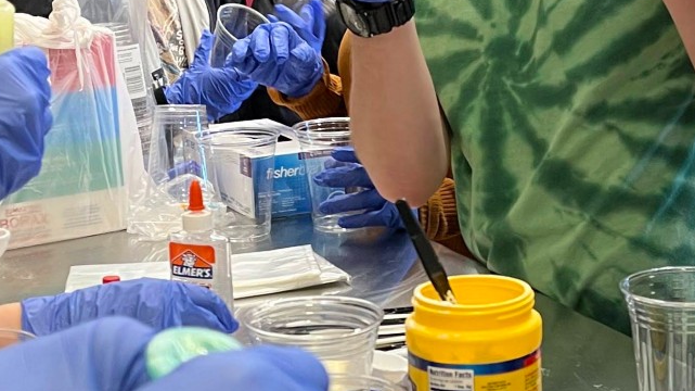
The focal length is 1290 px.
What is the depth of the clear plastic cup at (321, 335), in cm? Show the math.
Edge pixels: (240, 318), (375, 345)
Physical size: about 14.3 cm
Size in pixels = sqrt((375 - 240)^2 + (345 - 318)^2) = 138 px
Depth = focal length * physical size / size in pixels = 1290 * 14.3 / 138 = 133.7 cm
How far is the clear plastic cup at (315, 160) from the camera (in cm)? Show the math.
Edge pixels: (316, 118), (338, 233)
Physical size: about 21.2 cm
Size in pixels = sqrt((338 - 316)^2 + (233 - 118)^2) = 117 px
Depth = focal length * physical size / size in pixels = 1290 * 21.2 / 117 = 233.7 cm
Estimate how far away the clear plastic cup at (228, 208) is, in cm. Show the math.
Edge pixels: (237, 122), (249, 249)
Physical size: about 22.8 cm
Size in pixels = sqrt((249 - 237)^2 + (249 - 122)^2) = 128 px
Depth = focal length * physical size / size in pixels = 1290 * 22.8 / 128 = 229.8 cm
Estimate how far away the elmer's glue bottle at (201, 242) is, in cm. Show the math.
Edge pixels: (192, 177), (229, 307)
Physical size: about 18.2 cm
Size in pixels = sqrt((229 - 192)^2 + (307 - 177)^2) = 135 px
Depth = focal length * physical size / size in pixels = 1290 * 18.2 / 135 = 173.9 cm
